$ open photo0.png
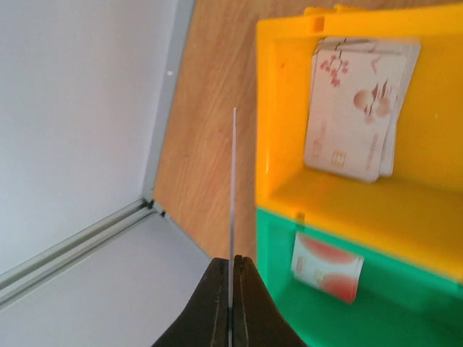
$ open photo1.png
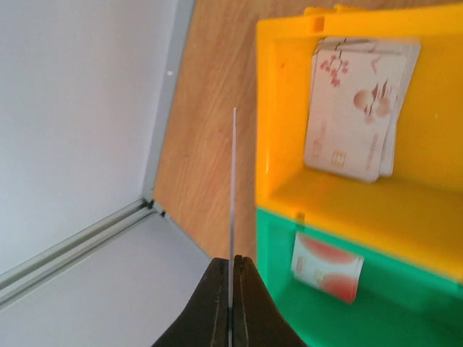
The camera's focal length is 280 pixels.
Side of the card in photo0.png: right.
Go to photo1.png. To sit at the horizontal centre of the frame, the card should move left.
